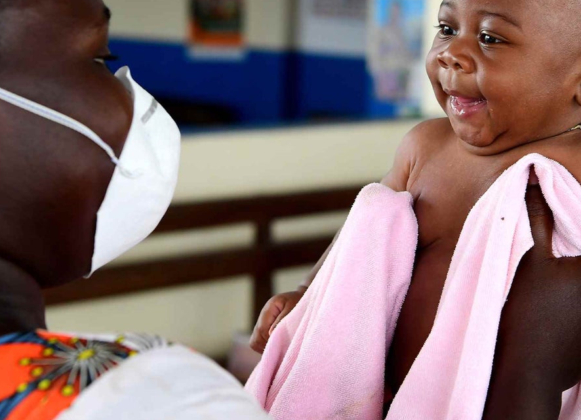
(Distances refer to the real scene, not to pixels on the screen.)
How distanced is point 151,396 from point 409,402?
13.4 inches

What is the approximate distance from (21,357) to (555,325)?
1.61 ft

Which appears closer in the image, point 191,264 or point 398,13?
point 191,264

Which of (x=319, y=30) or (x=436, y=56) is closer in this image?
(x=436, y=56)

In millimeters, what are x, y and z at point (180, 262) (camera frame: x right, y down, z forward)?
(-361, 170, 3084)

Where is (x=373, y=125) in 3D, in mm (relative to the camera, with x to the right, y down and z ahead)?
(327, -332, 3665)

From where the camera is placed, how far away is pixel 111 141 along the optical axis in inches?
29.2

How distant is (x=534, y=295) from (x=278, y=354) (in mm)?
284

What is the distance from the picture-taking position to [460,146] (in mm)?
1053

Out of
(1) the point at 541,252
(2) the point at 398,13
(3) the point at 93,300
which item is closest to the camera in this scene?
(1) the point at 541,252

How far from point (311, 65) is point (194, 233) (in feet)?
13.4

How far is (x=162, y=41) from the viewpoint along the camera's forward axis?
7.33 m

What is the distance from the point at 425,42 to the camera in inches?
151

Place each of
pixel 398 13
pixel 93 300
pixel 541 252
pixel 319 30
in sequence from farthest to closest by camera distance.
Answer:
pixel 319 30 → pixel 398 13 → pixel 93 300 → pixel 541 252

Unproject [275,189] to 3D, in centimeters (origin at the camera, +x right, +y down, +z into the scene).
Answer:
(-6, -7, 340)

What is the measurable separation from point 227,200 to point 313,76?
4.03 metres

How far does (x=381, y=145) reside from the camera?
145 inches

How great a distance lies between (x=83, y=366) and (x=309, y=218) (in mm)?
2882

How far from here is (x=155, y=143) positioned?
82cm

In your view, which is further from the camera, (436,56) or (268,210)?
(268,210)

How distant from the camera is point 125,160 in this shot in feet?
2.53

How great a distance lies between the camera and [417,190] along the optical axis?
1.06 m

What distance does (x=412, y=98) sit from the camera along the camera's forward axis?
5.28 m
